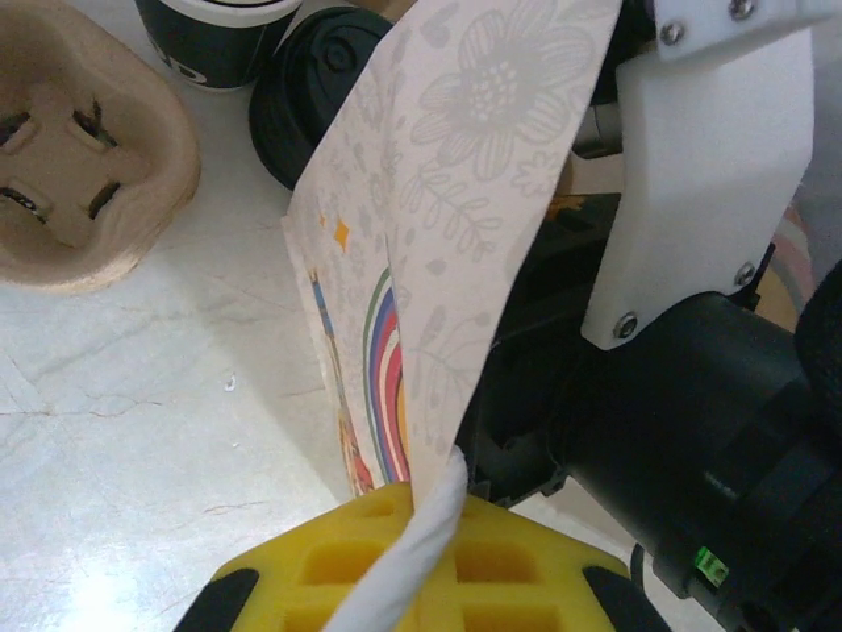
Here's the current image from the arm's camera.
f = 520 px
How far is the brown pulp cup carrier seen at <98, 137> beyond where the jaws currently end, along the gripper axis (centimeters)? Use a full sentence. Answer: Looking down the gripper's axis, the fingertips are behind the brown pulp cup carrier seen at <98, 137> by 19.5 cm.
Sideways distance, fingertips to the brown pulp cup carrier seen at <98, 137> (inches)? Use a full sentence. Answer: The left/right gap between the gripper fingers and the brown pulp cup carrier seen at <98, 137> measures 6.1 in to the left.
